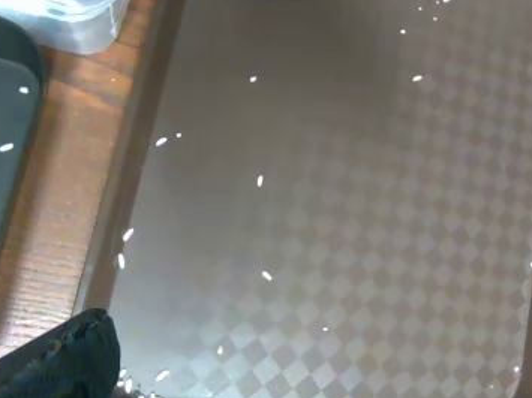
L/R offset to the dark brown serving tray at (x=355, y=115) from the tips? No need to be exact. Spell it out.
Right by two centimetres
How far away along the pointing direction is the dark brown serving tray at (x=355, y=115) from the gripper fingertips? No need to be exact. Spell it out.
Twenty-two centimetres
